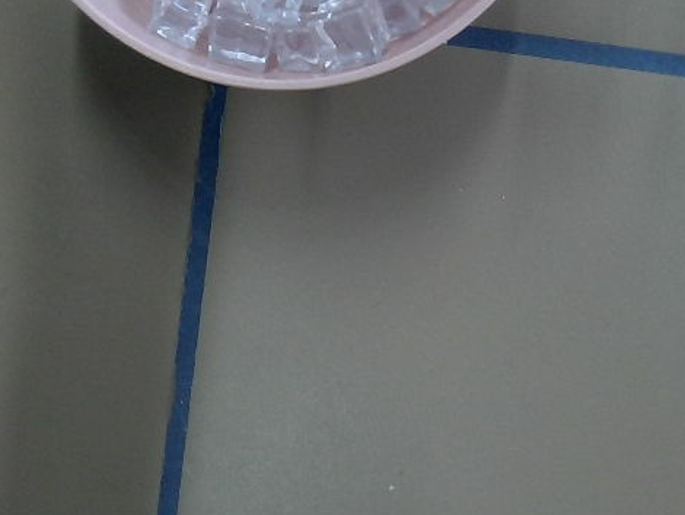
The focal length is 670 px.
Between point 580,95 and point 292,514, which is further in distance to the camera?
point 292,514

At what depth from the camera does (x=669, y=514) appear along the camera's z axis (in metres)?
0.353

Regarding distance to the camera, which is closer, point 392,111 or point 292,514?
point 392,111

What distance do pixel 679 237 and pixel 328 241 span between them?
175 mm

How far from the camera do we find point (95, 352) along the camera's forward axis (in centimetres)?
34.0

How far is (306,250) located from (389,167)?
0.058 m

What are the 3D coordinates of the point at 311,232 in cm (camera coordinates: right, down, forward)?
(-1.6, -1.2, 33.5)

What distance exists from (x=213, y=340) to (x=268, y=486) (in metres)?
0.081

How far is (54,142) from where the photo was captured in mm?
328

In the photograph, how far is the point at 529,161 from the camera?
0.332m

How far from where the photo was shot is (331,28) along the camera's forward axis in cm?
27.0

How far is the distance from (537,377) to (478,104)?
14.0cm

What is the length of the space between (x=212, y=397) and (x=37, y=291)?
0.337 ft

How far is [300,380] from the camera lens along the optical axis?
0.343m

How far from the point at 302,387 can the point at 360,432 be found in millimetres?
38

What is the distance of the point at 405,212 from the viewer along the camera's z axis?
0.334 m

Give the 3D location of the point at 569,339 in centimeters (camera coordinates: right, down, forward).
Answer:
(11.4, 4.1, 34.2)

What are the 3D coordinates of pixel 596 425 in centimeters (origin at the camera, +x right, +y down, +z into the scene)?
(13.0, 8.6, 34.7)

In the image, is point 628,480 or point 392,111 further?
point 628,480

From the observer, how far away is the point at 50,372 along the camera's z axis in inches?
13.42

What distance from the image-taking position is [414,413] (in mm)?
346
